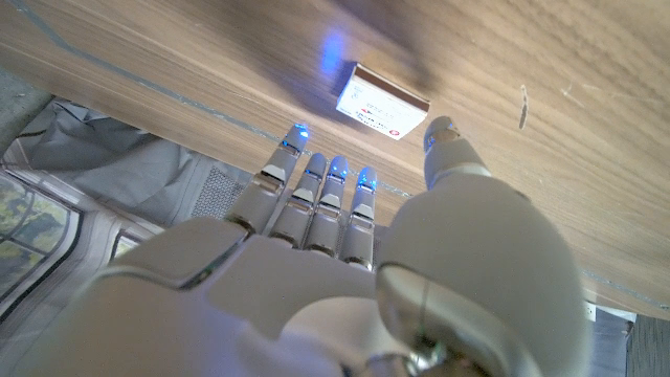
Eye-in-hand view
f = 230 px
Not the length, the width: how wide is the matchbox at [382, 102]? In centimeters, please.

About 3.3 centimeters, judging by the image.

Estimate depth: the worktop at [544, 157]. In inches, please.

Maybe 6.7 inches.

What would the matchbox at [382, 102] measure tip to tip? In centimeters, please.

That's around 5.4 centimeters.

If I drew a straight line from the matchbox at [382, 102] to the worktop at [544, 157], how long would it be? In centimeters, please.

Somewhere around 12.8 centimeters.

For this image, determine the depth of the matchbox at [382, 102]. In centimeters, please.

Close to 14.9 centimeters.

